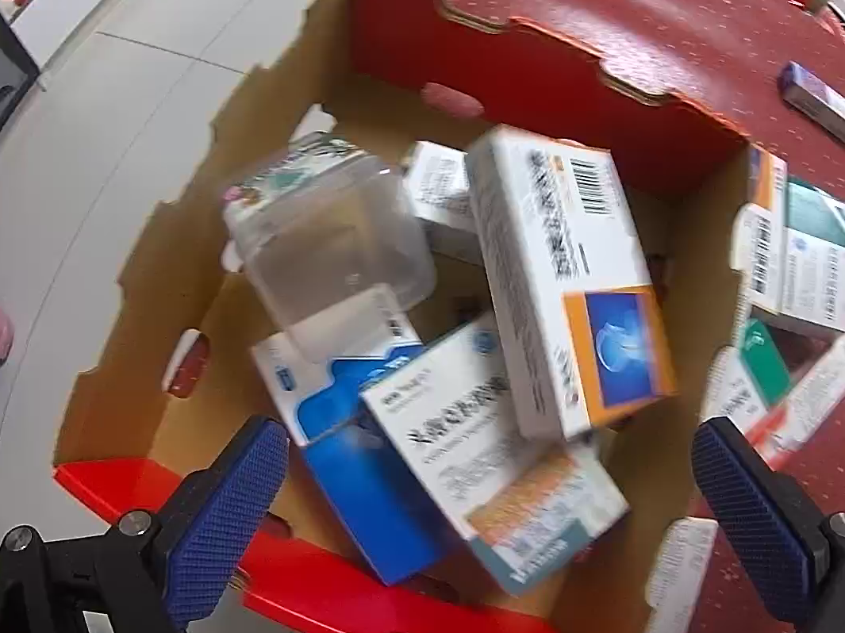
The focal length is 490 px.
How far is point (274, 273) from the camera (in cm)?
18.4
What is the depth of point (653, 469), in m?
0.21
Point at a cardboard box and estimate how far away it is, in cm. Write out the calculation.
Position in the image: (570, 283)
Endpoints: (539, 135), (602, 425)
Apparent size = √((602 - 539)² + (425 - 135)²) = 297 px
Actual size ≈ 13.4 cm
Distance from the camera = focal length · actual size / apparent size = 490 · 13.4 / 297 = 22.1 cm
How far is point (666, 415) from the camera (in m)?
0.23
